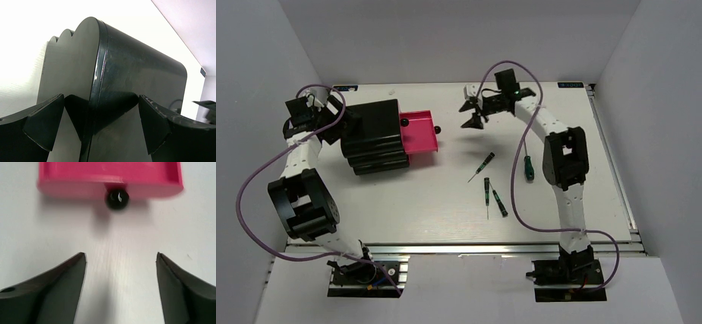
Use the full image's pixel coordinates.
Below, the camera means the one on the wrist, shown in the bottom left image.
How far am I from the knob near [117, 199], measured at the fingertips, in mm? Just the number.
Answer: 98
